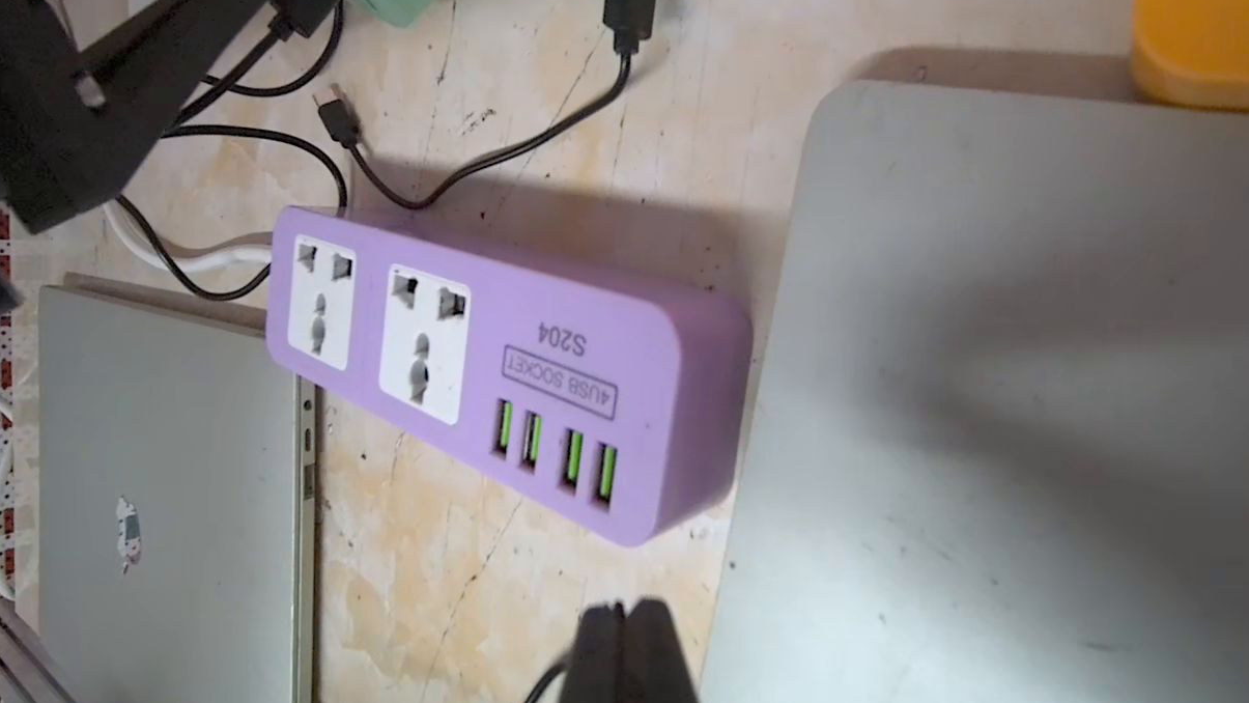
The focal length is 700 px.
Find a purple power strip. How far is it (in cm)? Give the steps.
Pixel: (511, 368)
Opposite edges: (479, 471), (524, 253)
Size in pixels = √((524 - 479)² + (471 - 253)²) = 223 px
Physical size ≈ 5.1 cm
Distance from the camera = focal length · physical size / size in pixels = 700 · 5.1 / 223 = 16.0 cm
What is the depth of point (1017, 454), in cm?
11.8
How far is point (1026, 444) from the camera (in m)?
0.117
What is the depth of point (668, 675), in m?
0.082
